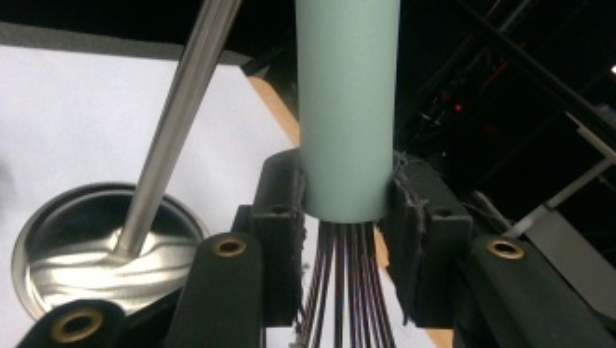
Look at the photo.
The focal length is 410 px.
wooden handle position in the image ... not in frame
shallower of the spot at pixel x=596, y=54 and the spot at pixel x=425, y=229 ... spot at pixel x=425, y=229
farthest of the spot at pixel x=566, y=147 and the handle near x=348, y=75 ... spot at pixel x=566, y=147
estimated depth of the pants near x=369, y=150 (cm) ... pants not found
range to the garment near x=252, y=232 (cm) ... garment not found
